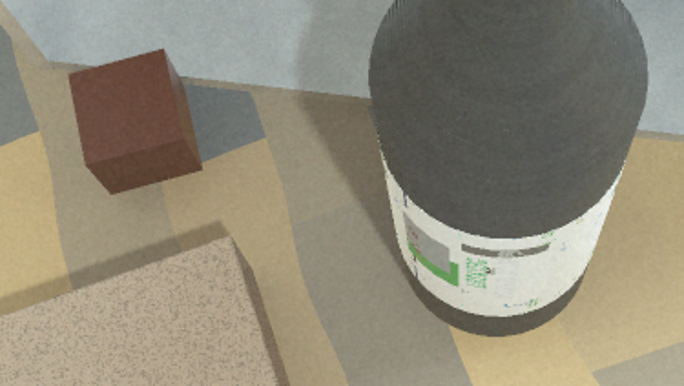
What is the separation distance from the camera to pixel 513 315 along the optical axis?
0.49 meters

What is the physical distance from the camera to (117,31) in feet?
1.87

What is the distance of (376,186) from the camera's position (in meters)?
0.55

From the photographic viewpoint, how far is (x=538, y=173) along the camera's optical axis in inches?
13.43

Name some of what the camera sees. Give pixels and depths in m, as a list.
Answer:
- block (134, 122): 0.523 m
- bottle (507, 73): 0.313 m

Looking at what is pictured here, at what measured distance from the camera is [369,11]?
0.56 meters

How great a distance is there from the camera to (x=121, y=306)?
0.48 m

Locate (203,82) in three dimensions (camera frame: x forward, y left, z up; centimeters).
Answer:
(56.6, 6.0, 4.8)

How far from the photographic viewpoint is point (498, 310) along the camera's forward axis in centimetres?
47.9

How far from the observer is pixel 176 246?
550 mm
